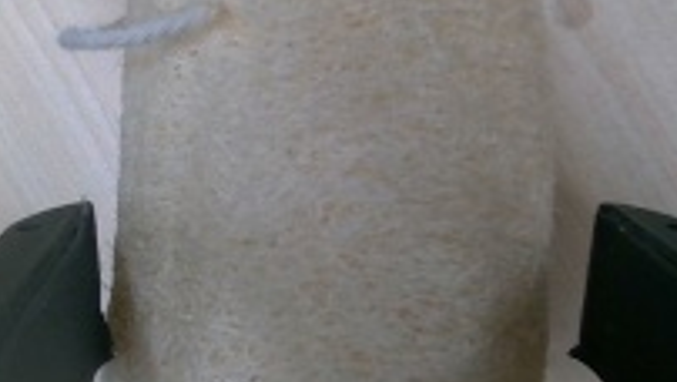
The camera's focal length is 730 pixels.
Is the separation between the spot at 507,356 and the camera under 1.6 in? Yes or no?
No.
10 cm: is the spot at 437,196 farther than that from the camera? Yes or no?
No.
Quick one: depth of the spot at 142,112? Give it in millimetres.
Somewhere near 73 mm.
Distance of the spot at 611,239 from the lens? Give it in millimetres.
About 96 mm from the camera.
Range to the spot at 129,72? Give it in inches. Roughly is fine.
Depth: 3 in.
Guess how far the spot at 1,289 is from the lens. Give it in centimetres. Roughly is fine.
Estimated at 7 cm.
